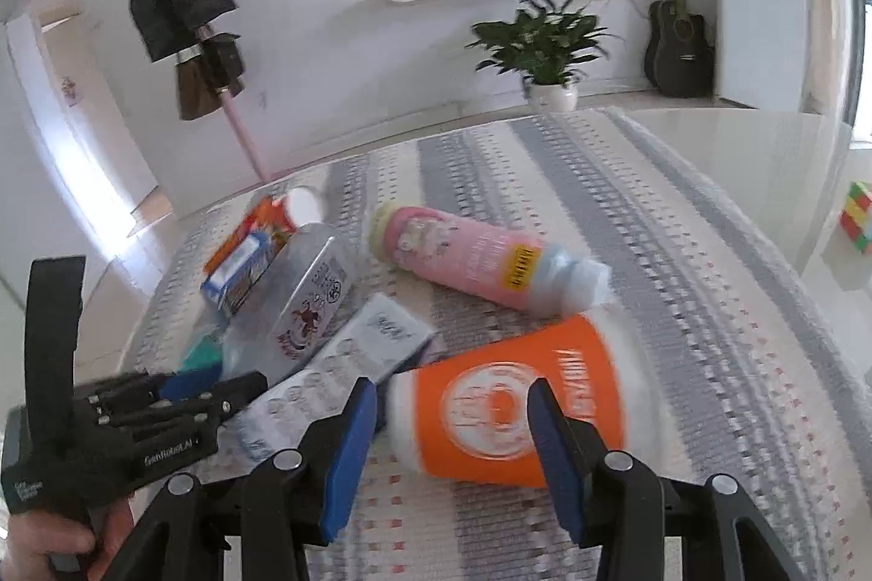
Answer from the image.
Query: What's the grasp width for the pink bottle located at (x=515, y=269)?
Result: Around 4.6 cm
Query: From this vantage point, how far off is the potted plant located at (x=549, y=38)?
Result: Around 103.3 cm
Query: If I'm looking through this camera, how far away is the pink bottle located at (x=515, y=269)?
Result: Around 21.9 cm
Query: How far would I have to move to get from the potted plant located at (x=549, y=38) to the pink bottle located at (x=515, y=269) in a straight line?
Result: Around 122.3 cm
